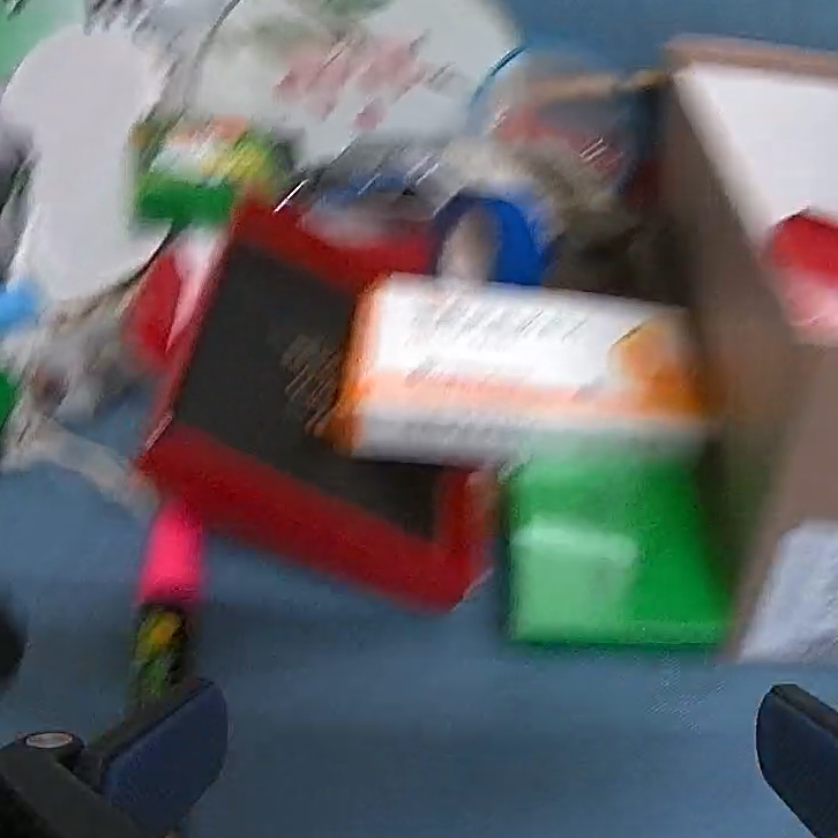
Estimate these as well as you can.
### Please check if the green packet @ (607, 533)'s width goes beyond 2.5 centimetres.
Yes

